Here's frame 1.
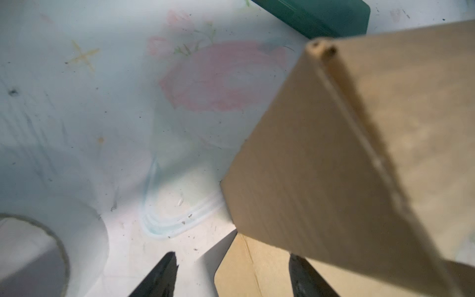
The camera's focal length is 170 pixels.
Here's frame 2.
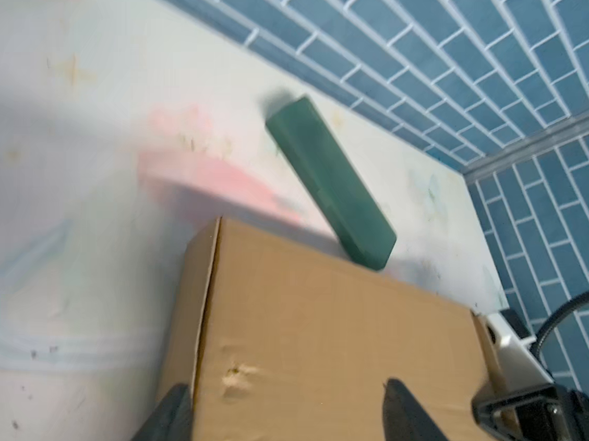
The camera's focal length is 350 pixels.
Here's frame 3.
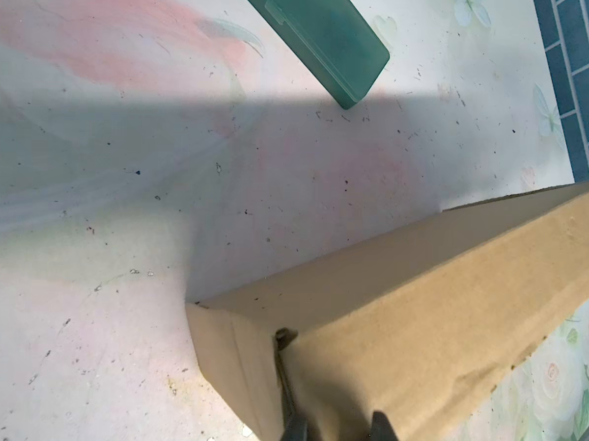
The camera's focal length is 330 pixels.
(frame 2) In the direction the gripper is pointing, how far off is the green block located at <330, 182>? 28.3 cm
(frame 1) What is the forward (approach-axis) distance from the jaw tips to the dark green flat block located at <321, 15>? 20.6 cm
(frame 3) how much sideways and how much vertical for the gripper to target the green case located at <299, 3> left 2.6 cm, then up 12.9 cm
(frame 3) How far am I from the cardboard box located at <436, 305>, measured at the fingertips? 5.6 cm
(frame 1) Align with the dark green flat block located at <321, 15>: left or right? right
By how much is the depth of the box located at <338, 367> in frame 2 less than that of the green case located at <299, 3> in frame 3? 6.3 cm
